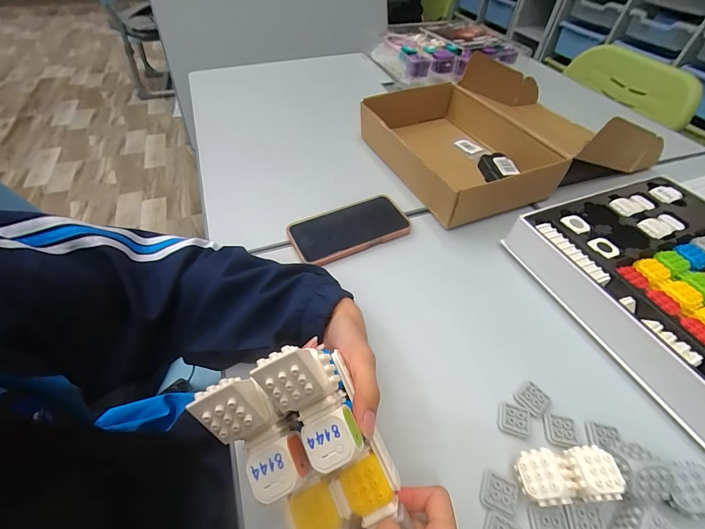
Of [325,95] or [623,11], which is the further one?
[623,11]

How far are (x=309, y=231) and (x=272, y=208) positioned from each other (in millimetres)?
967

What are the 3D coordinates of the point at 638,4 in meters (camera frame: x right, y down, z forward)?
(1.241, -1.132, 1.419)

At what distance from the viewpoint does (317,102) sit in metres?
0.900

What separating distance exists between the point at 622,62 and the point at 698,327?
2.944 ft

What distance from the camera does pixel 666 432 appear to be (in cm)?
32.4

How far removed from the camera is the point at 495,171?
0.528 m

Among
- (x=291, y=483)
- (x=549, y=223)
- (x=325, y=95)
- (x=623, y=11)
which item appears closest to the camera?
(x=291, y=483)

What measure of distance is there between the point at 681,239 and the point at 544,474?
1.211 ft

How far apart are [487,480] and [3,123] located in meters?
2.638

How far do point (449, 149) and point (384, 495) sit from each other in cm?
55.9

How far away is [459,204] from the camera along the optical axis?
0.442 metres

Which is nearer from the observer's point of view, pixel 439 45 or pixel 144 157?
pixel 439 45

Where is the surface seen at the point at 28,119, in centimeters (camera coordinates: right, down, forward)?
(-180.9, -81.2, 181.7)

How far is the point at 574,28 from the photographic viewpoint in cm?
167.0

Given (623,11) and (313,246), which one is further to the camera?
(623,11)

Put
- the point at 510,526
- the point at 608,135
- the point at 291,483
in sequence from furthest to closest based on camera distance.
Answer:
the point at 608,135 > the point at 510,526 > the point at 291,483

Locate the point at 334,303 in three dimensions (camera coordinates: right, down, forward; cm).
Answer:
(-1.8, 3.7, 31.6)

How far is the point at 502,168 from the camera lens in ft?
1.759

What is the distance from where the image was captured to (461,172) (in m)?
0.580

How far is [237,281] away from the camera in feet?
1.061

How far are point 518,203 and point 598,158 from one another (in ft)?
0.505

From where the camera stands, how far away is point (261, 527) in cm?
25.3
